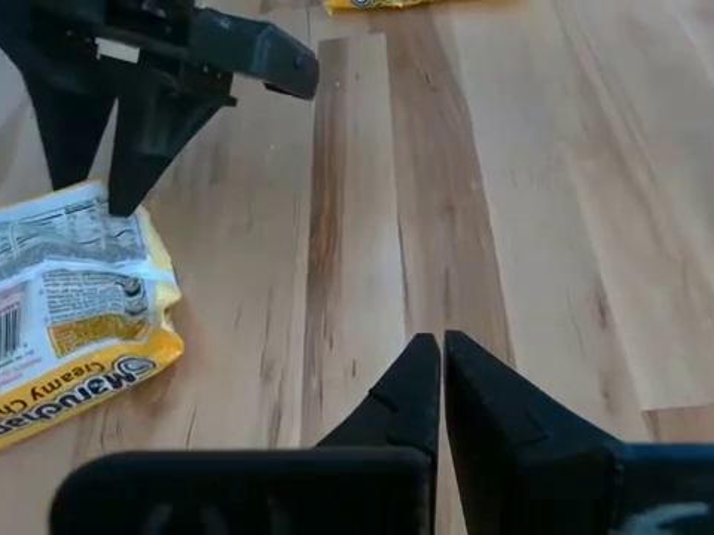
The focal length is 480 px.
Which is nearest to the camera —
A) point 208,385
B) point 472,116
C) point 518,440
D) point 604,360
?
point 518,440

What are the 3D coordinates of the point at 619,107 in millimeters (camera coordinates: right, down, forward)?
(140, -85, 246)

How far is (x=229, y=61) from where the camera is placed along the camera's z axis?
182 mm

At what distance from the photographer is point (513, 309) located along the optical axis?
0.20 metres

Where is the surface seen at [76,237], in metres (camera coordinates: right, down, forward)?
(-0.124, -0.014, 0.224)

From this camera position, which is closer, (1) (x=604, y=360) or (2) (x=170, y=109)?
(1) (x=604, y=360)

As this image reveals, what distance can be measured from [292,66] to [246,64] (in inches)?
1.08

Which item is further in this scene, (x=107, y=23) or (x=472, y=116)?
(x=472, y=116)

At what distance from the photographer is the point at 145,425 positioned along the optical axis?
7.95 inches

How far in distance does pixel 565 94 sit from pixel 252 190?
178mm

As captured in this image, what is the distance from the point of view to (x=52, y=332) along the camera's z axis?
7.51 inches

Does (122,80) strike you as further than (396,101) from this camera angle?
No

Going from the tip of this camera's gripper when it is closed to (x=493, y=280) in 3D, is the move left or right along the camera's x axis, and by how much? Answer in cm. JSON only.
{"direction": "right", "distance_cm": 4.1}

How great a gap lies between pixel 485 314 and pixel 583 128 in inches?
4.73

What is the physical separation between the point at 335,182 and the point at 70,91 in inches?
5.11

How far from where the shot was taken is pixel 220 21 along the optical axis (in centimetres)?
18.0

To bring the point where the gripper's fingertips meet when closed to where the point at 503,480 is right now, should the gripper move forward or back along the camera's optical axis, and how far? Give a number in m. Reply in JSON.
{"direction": "back", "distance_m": 0.048}

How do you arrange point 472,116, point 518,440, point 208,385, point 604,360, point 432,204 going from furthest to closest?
point 472,116 → point 432,204 → point 208,385 → point 604,360 → point 518,440

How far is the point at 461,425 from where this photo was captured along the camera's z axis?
0.08 m

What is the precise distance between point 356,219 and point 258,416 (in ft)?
0.33

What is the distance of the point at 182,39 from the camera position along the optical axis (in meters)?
0.19

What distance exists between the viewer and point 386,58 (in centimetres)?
29.5

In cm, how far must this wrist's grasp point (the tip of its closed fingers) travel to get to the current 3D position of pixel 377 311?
10.4

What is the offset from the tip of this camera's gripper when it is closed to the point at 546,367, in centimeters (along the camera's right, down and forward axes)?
(5.6, 2.1, 7.8)

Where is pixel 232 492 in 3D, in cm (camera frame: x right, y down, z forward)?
(-0.9, 1.7, 3.7)

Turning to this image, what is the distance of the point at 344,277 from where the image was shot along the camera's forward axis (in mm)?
222

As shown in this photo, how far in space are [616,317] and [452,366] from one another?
0.455ft
